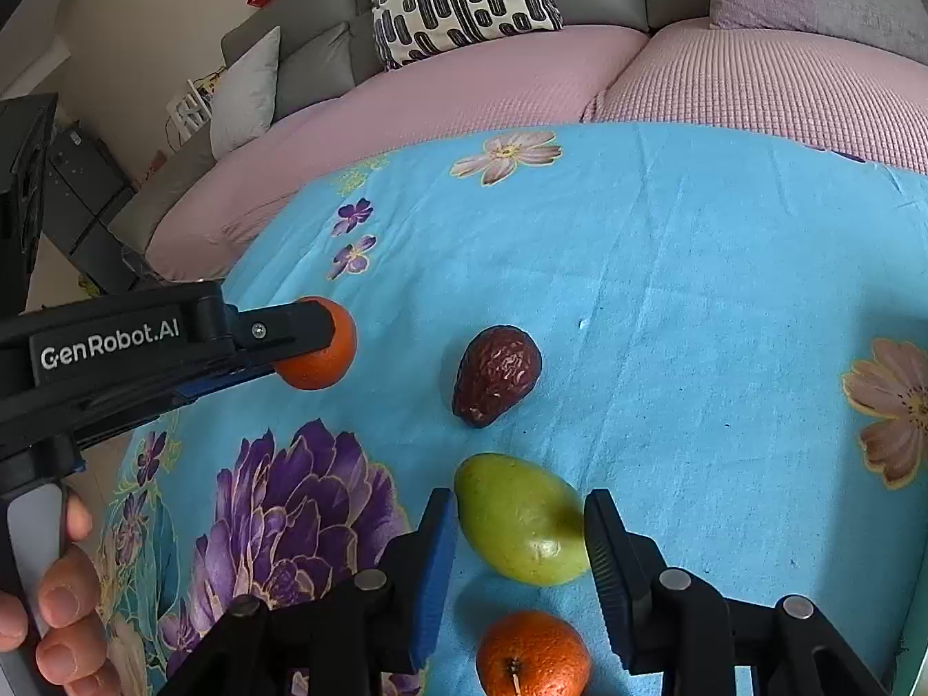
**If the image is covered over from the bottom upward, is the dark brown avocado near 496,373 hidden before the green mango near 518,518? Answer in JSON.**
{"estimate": "no"}

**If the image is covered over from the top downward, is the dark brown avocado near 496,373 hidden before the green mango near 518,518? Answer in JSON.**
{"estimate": "yes"}

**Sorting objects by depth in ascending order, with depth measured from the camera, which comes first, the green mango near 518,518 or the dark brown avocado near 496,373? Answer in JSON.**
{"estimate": "the green mango"}

